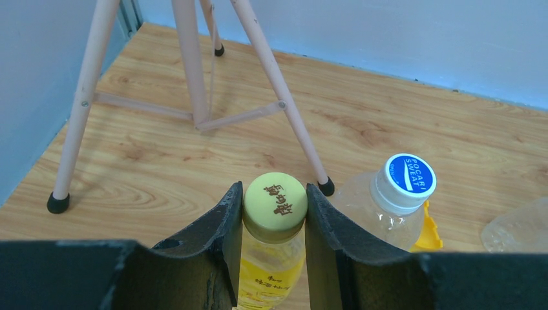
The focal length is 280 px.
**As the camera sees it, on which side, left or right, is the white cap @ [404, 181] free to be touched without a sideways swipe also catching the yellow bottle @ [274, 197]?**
right

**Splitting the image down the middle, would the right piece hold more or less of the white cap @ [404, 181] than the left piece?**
more

